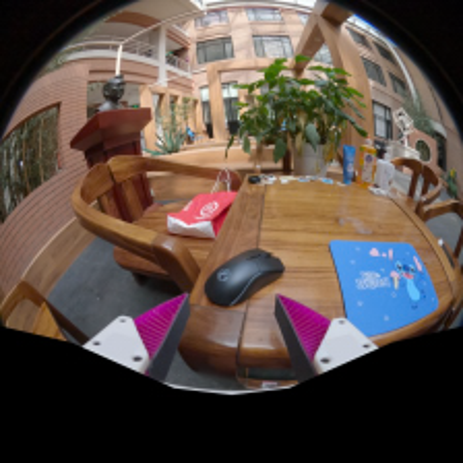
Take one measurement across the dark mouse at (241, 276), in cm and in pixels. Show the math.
Physical span ≈ 5.8 cm
Edges: (230, 259), (253, 293)
Apparent span = √((253 − 230)² + (293 − 259)²) = 41 px
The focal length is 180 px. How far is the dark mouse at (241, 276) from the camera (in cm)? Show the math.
Depth = focal length × physical span ÷ apparent span = 180 × 5.8 ÷ 41 = 25.5 cm
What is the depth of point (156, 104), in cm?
468.9
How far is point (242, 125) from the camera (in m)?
1.053
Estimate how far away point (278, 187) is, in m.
0.585
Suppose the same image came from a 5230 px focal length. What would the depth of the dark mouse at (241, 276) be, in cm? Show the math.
Depth = focal length × physical span ÷ apparent span = 5230 × 5.8 ÷ 41 = 739.9 cm
